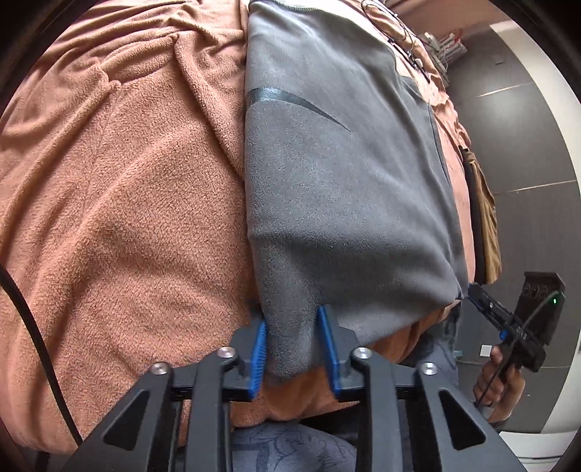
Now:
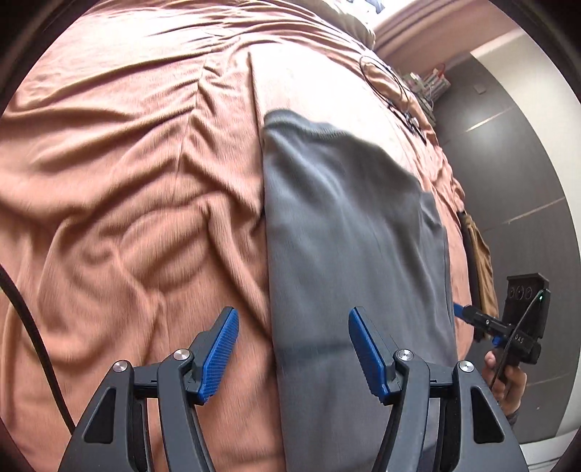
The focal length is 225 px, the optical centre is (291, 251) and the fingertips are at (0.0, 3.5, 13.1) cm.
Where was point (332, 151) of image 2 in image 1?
[307, 17]
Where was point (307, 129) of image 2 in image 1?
[284, 4]
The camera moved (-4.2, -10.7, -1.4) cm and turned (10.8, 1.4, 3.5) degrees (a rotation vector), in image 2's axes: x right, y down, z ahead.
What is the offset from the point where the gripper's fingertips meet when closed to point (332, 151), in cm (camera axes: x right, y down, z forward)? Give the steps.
Same point in image 1: (307, 17)
Lens distortion: too large to triangulate
Depth ≈ 17.7 cm
Right of the camera ≈ 3.5 cm
Down from the camera ≈ -8.6 cm
Offset = (right, down, depth) − fingertips = (3.5, -8.6, 17.7) − (0.0, 3.5, 13.1) = (3.5, -12.1, 4.6) cm
Is that point where the fingertips would close? no
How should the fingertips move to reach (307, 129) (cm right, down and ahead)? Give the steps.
Same point in image 1: (284, 4)
Lens distortion: too large to triangulate
Depth ≈ 17.0 cm
Right of the camera ≈ 1.3 cm
Down from the camera ≈ -10.3 cm
Offset = (right, down, depth) − fingertips = (1.3, -10.3, 17.0) − (0.0, 3.5, 13.1) = (1.3, -13.8, 3.9) cm
Is that point where the fingertips would close? no
